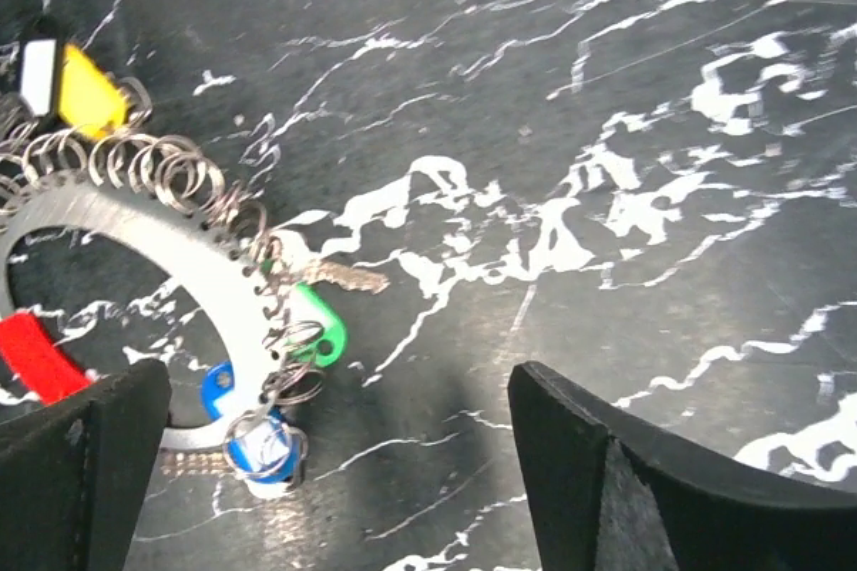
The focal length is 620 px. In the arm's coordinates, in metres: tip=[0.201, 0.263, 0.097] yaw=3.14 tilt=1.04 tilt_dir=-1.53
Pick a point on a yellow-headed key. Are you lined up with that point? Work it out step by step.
Yellow-headed key: at (93, 107)
Spot straight below the gripper: (361, 382)
Gap right in the image ≈ -0.106 m
Gap up in the image ≈ 0.110 m
Image right, in the arm's axes = (cos(yaw), sin(yaw)) = (cos(3.14), sin(3.14)) = (-1.000, 0.002)
Image up, in the arm's axes = (-sin(yaw), cos(yaw)) = (-0.002, -1.000)
Move = gap right · image right + gap up · image up = -0.106 · (-1.000, 0.002) + 0.110 · (-0.002, -1.000) = (0.106, -0.110) m
New position = tip + move = (0.201, 0.263) + (0.106, -0.110) = (0.307, 0.153) m
Distance to move = √(0.106² + (-0.110)²) = 0.153 m
Lined up (within 0.02 m)? 0.153 ≥ 0.02, so no
